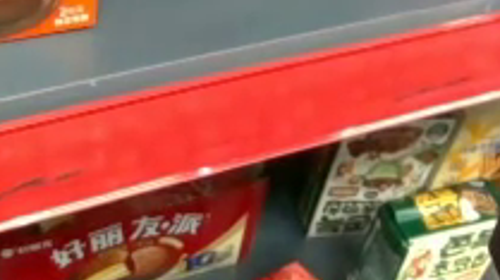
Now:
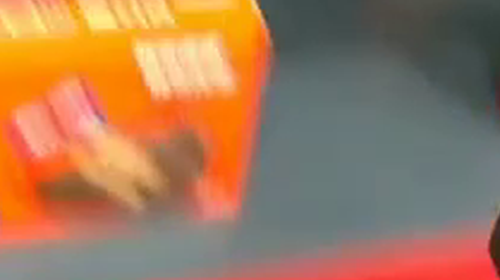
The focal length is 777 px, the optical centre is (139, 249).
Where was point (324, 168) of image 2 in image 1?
out of view
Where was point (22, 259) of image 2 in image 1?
out of view
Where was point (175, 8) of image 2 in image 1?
out of view
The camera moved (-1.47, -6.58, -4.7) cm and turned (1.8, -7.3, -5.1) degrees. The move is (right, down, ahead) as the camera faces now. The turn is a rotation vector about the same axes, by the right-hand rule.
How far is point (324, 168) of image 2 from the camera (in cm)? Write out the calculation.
Match in image 1: out of view, so can't triangulate
Estimated depth ≈ 40.1 cm
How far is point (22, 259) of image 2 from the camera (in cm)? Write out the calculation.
Match in image 1: out of view, so can't triangulate
Estimated depth ≈ 36.5 cm
